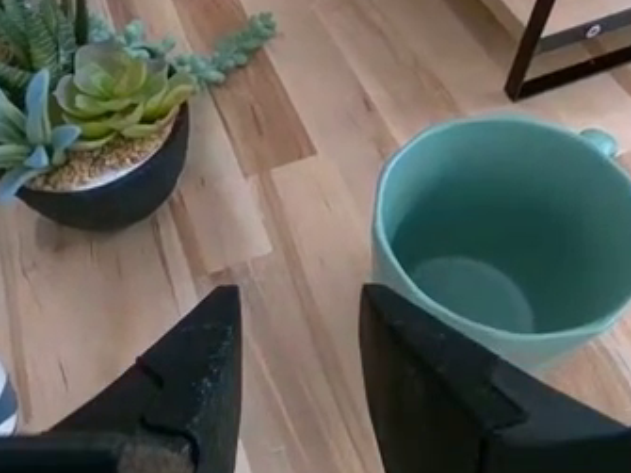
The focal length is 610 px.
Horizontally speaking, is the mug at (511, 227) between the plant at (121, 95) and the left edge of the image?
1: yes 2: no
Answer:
2
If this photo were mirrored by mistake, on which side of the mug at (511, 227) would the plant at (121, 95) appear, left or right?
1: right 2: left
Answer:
1
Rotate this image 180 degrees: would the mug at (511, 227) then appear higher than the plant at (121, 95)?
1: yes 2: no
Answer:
1
